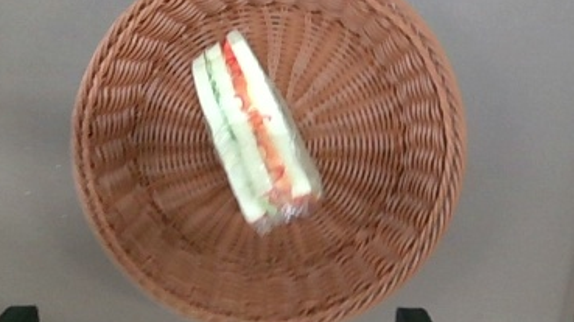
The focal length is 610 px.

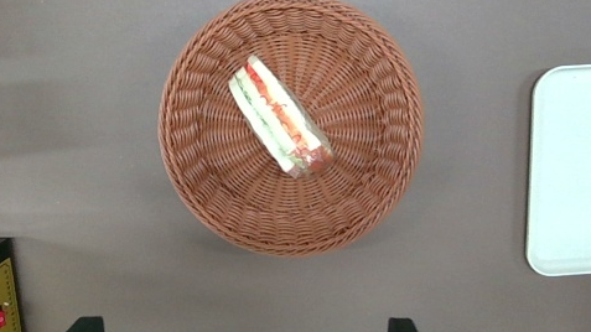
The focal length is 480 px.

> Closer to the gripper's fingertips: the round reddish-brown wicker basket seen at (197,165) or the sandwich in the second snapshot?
The sandwich.
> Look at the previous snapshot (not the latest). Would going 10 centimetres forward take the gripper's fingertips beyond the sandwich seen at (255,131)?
No.
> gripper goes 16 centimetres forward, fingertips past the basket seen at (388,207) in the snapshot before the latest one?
No.
